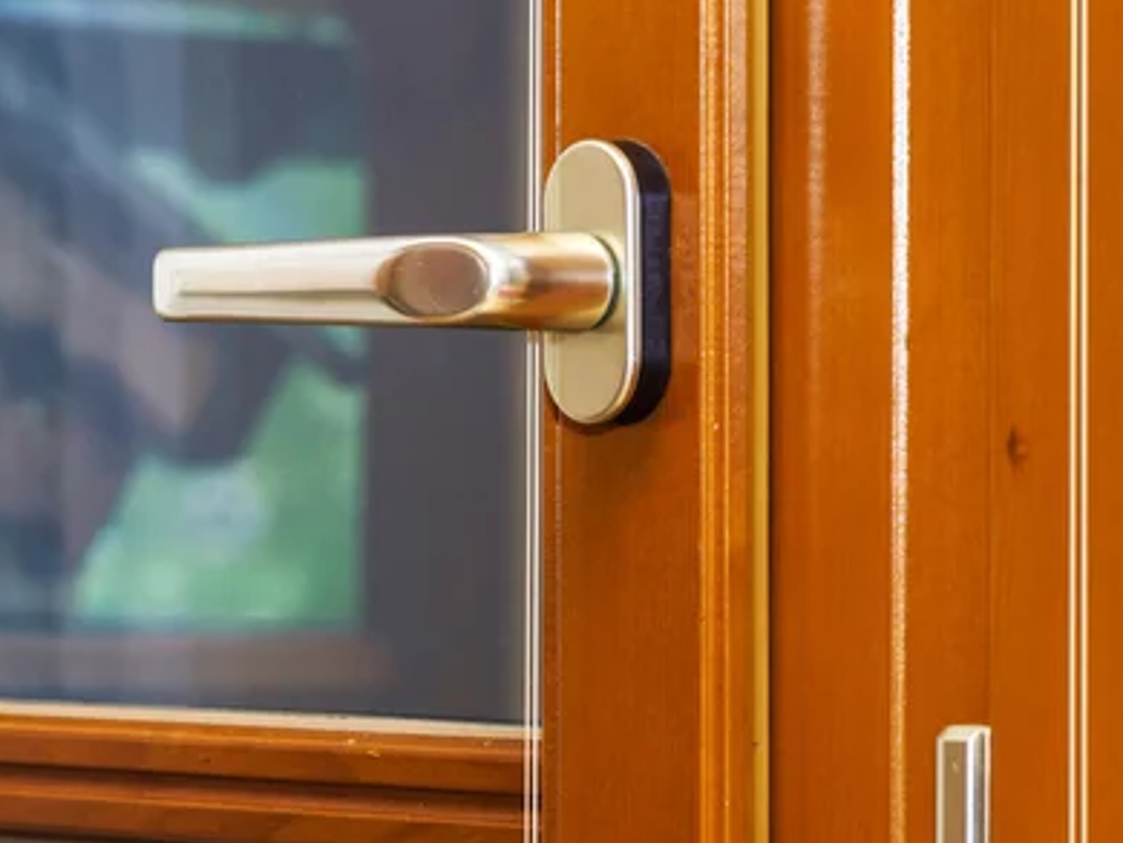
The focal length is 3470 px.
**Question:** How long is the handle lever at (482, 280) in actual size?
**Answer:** 12.3 cm

